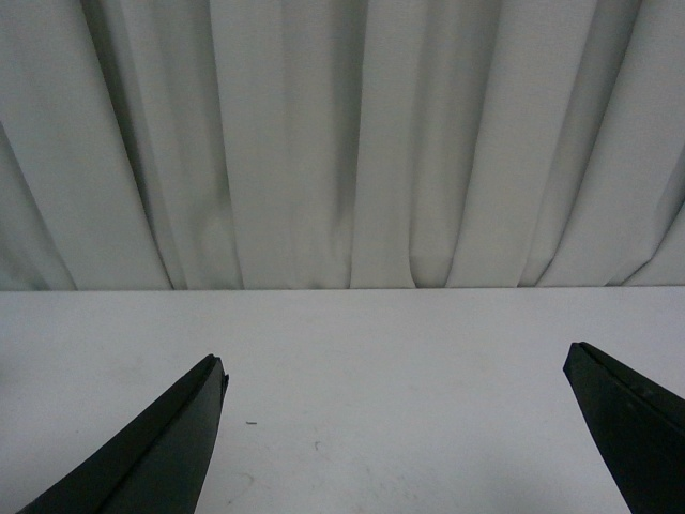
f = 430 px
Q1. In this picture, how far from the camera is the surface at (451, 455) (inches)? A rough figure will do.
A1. Depth: 14 in.

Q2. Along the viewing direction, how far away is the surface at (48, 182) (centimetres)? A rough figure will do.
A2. Roughly 47 cm.

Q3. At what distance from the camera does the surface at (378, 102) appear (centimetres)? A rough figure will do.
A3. Its depth is about 41 cm.

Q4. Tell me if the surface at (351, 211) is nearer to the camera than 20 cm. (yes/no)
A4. no

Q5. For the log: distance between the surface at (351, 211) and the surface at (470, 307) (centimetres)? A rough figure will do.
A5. approx 19 cm

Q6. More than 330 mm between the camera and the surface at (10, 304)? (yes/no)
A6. yes

